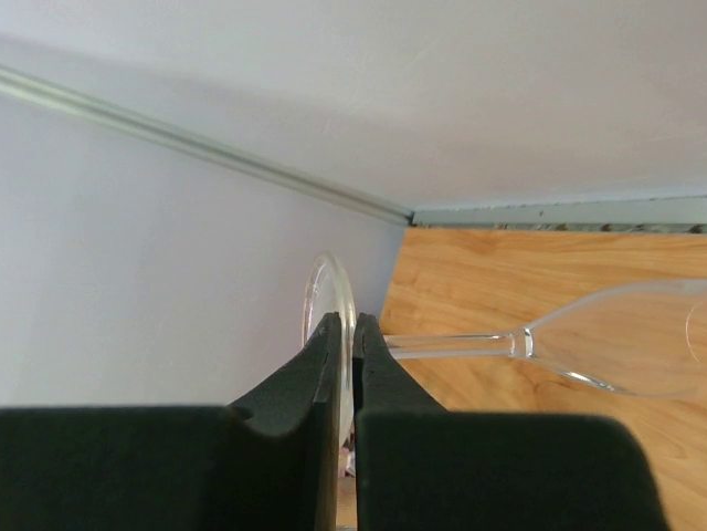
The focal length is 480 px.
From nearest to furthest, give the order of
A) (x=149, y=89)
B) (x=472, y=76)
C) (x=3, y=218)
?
1. (x=472, y=76)
2. (x=149, y=89)
3. (x=3, y=218)

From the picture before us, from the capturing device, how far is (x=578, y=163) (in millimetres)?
367

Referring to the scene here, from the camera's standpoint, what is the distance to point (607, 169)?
1.187ft

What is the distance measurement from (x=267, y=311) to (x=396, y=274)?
233 millimetres

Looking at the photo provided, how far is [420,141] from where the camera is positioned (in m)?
0.440

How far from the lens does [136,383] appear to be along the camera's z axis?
0.788m

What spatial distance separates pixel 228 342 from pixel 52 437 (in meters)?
0.823

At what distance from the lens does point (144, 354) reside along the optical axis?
788mm

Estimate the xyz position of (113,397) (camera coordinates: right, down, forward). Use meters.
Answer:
(-0.388, 0.214, 0.780)

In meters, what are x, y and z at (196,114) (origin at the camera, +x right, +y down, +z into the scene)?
(-0.203, -0.195, 0.619)

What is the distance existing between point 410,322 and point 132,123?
20.66 inches

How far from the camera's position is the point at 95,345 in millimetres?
765

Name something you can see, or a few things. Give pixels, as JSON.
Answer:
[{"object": "wine glass", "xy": [658, 337]}]

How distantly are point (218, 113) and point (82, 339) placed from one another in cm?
43.6

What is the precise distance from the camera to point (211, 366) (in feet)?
2.693

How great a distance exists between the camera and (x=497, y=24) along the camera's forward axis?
0.223m

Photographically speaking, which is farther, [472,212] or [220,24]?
[472,212]

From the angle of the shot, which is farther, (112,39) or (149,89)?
(149,89)
